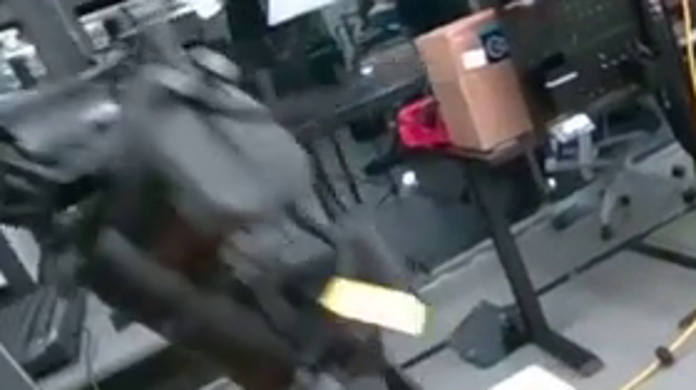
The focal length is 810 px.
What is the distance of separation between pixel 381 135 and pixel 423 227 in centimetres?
46.3

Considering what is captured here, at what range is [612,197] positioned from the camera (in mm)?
3662

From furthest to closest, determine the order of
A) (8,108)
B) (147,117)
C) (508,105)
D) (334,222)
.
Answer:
(508,105), (8,108), (334,222), (147,117)

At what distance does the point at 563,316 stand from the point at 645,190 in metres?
1.156

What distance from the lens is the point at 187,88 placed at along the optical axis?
0.365 meters

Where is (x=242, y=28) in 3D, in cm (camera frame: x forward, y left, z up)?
(363.4, 42.0, 69.1)

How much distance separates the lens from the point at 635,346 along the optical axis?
2.470 metres

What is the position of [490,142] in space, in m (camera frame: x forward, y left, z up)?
(2.374, -0.425, 0.153)

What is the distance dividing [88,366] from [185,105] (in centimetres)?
81.6

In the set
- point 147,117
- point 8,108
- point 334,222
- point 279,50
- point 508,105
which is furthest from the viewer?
point 279,50

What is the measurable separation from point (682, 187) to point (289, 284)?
357.3cm

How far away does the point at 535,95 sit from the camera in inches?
90.88

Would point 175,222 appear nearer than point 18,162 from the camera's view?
Yes

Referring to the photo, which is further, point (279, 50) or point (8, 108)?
point (279, 50)

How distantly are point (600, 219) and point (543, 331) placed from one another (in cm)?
101.1

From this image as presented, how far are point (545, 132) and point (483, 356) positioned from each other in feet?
3.147

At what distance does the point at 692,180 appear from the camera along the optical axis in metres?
3.614

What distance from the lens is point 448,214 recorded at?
3.793 m

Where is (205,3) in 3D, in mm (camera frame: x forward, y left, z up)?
(3591, 561, 777)

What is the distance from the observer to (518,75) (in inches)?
91.75

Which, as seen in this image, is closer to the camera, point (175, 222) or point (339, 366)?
point (175, 222)

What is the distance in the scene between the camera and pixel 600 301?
9.448 feet

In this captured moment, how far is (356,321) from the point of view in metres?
0.393
